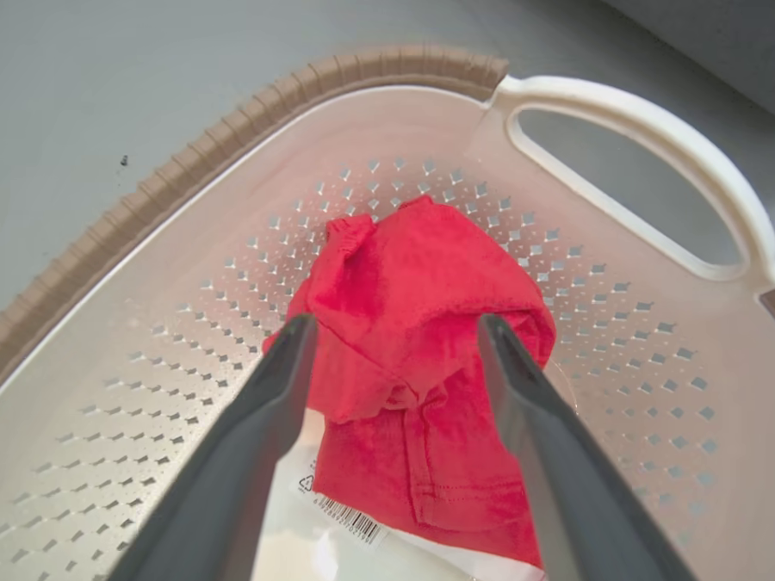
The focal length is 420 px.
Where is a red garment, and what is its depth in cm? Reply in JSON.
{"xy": [413, 272], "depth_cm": 15.2}
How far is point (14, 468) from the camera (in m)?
0.15
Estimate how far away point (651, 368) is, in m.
0.18
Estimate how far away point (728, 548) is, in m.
0.13
